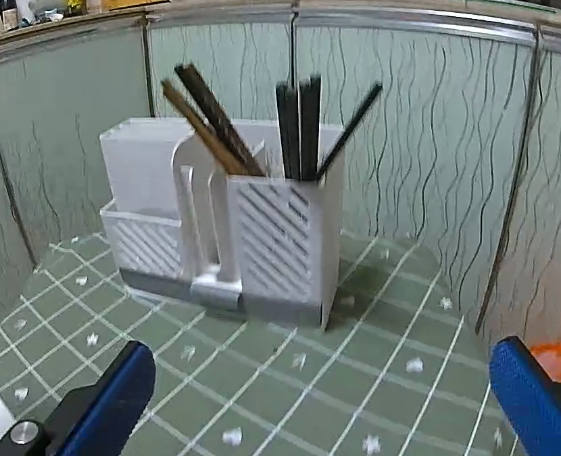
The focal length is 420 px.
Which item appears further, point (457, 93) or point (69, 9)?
point (69, 9)

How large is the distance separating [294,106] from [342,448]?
0.817ft

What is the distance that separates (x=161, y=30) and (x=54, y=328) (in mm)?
784

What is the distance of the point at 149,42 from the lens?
95.8 centimetres

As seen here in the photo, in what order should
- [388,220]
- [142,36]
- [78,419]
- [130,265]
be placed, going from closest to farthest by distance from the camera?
[78,419] → [130,265] → [388,220] → [142,36]

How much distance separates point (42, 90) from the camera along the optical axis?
2.530 feet

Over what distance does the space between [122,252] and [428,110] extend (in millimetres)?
532

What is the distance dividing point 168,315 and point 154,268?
0.172 feet

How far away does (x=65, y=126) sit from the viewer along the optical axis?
854 mm

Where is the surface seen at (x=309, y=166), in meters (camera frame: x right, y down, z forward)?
(0.021, -0.045, 0.300)

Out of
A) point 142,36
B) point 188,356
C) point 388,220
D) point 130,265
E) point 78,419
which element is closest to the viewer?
point 78,419

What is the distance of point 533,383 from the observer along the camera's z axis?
0.265 feet

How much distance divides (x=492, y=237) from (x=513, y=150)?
0.169 meters

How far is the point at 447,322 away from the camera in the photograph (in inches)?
15.70

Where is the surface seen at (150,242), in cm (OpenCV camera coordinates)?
(-13.0, 1.4, 40.1)

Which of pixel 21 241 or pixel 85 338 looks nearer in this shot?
pixel 85 338

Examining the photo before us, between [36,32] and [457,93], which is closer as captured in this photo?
[457,93]

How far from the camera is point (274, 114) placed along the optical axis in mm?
838

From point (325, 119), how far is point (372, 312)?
0.469 metres

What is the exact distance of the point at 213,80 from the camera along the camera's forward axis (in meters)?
0.892

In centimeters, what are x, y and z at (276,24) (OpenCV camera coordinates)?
(-1.5, -39.8, 74.5)

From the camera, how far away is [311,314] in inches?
15.11

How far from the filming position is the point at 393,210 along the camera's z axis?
0.784 m
